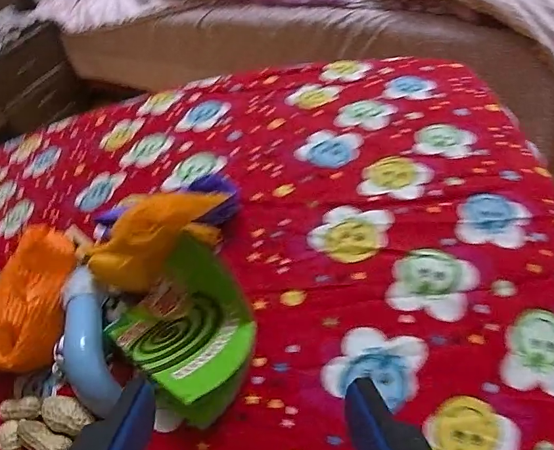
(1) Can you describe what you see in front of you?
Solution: I see a surface covered with a bright red cloth printed with smiling flowers. A jumble of colorful items sits on the left, and there is a brownish piece of furniture in the background. The tips of my gripper show at the bottom edge.
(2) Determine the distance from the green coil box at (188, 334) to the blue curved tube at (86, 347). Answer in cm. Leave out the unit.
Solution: 4.4
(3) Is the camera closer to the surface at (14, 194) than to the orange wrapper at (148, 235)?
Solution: No.
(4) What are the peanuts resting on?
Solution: The red flowered cloth
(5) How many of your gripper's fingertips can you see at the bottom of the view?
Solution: Two
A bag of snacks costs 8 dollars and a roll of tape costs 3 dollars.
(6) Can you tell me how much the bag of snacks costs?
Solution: The bag of snacks costs 8 dollars.
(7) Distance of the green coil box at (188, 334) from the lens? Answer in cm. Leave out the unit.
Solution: 16.2
